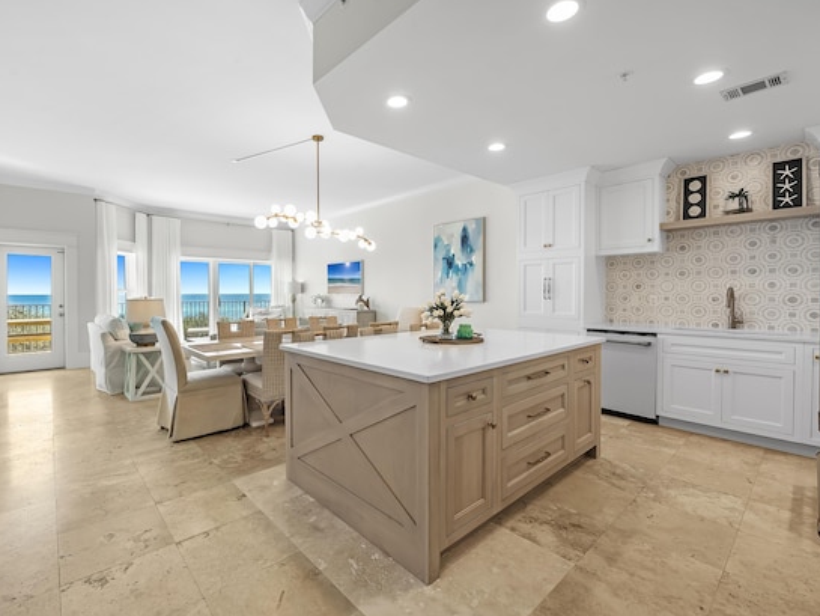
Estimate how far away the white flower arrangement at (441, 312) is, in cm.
268.8
